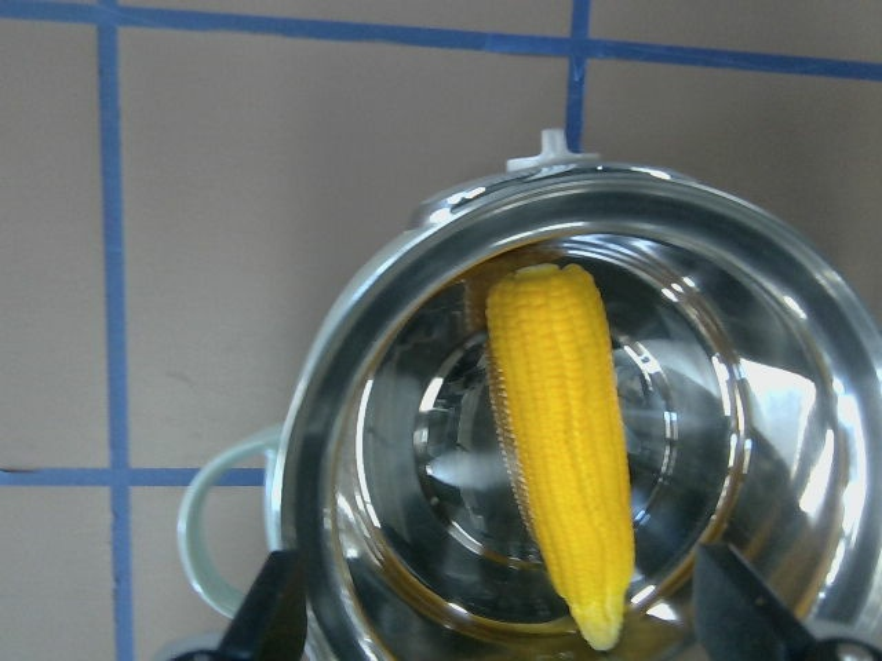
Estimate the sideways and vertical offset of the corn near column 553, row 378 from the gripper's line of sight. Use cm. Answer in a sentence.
The horizontal and vertical correction to target the corn near column 553, row 378 is 3.2 centimeters to the right and 2.9 centimeters up.

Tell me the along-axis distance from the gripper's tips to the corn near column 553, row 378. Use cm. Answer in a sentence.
Along the gripper's pointing direction, the corn near column 553, row 378 lies ahead of the fingertips by 10.2 centimeters.

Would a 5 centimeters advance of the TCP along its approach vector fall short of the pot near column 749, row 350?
yep

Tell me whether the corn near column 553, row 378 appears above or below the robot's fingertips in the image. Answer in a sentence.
The corn near column 553, row 378 appears above the robot's fingertips in the image.

